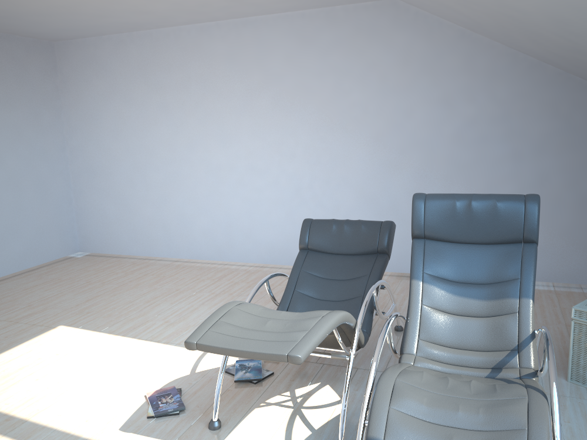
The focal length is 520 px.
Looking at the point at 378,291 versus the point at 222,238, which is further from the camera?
the point at 222,238

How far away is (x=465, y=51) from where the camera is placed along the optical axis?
5.17 m

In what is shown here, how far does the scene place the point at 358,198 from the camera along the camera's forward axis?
583 cm

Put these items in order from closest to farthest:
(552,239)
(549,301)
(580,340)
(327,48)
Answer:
(580,340)
(549,301)
(552,239)
(327,48)

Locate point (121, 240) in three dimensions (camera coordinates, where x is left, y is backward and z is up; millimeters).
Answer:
(2363, -7162, -279)

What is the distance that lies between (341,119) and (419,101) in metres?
0.86

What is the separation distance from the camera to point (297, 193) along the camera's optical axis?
6.09m

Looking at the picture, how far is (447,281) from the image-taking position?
3073 millimetres

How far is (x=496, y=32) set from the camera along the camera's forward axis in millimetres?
4483

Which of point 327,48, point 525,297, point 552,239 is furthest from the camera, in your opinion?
point 327,48

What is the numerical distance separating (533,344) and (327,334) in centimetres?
111

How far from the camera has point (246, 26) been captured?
5.95 metres

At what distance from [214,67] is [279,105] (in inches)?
37.3

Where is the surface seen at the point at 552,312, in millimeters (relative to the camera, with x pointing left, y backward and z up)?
(-2268, -4558, -814)

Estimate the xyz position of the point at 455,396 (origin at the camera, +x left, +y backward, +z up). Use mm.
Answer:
(-708, -2272, -772)

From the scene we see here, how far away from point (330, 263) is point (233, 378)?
111 centimetres

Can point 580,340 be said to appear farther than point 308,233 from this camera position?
No

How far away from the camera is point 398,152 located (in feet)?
18.3

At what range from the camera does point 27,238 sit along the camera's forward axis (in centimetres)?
666

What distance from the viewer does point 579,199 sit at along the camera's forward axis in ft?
16.5

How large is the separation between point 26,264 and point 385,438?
593 centimetres

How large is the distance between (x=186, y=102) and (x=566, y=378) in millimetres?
4977

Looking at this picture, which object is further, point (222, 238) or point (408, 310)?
point (222, 238)
